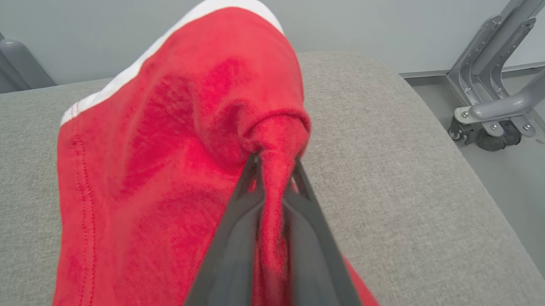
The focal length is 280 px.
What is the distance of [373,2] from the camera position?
530 mm

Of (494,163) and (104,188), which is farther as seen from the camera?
(494,163)

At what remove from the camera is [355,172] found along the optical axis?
0.738 ft

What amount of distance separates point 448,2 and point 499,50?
0.722 feet

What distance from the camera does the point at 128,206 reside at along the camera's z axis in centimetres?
14.4

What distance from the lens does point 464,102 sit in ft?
2.237

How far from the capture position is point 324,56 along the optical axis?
326mm

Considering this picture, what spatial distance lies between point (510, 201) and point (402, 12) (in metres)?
0.470

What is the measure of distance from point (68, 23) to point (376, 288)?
23.24 inches

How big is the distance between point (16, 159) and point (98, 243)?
12.3cm

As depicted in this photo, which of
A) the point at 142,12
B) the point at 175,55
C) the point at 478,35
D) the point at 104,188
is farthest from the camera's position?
the point at 478,35

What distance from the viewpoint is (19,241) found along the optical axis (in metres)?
0.176

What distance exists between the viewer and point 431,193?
0.220m

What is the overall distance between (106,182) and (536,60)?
0.984 m

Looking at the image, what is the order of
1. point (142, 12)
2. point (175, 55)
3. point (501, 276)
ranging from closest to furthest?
1. point (175, 55)
2. point (501, 276)
3. point (142, 12)

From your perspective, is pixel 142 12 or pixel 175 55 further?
pixel 142 12

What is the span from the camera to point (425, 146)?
0.251 metres

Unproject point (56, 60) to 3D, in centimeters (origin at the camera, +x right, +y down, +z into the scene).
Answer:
(-41.1, -17.6, 52.3)

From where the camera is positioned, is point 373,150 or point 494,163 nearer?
point 373,150

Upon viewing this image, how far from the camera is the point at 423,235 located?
0.199 metres

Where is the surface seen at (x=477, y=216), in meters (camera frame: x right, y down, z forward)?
(0.157, 0.049, 0.213)

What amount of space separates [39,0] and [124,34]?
0.129 m

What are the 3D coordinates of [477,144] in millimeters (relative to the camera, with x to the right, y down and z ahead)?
(497, -20, 670)
